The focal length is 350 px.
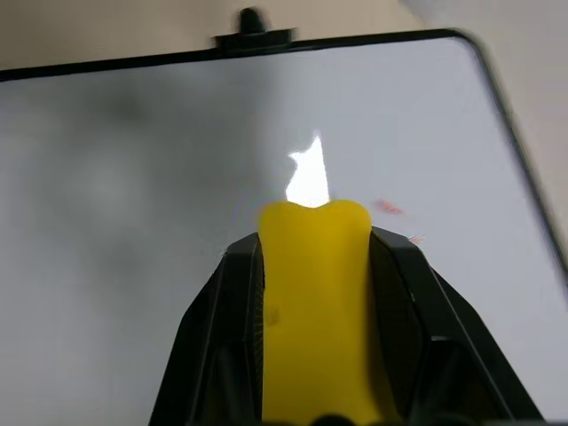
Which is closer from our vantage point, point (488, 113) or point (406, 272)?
point (406, 272)

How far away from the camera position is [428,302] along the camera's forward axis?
0.213 ft

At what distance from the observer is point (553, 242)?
12.5 cm

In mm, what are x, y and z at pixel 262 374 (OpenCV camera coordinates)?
(-4, 34, 73)

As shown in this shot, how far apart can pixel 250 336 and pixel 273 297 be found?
0.079 feet

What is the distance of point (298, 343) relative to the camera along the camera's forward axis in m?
0.079

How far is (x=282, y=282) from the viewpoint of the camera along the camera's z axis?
3.42 inches

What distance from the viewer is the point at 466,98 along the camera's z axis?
142 millimetres

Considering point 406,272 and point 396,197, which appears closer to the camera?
point 406,272

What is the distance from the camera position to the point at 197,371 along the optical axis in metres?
0.057

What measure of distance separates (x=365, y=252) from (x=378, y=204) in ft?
0.143

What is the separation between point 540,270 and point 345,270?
0.082 metres

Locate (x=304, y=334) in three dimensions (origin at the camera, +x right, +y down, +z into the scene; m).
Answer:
(0.006, 0.028, 0.080)

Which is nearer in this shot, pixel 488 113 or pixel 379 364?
pixel 379 364

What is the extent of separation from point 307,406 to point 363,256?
3.8cm

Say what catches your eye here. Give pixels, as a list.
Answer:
- small black knob [253,19]

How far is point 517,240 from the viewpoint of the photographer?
124mm

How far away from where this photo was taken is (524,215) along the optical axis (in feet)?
0.418
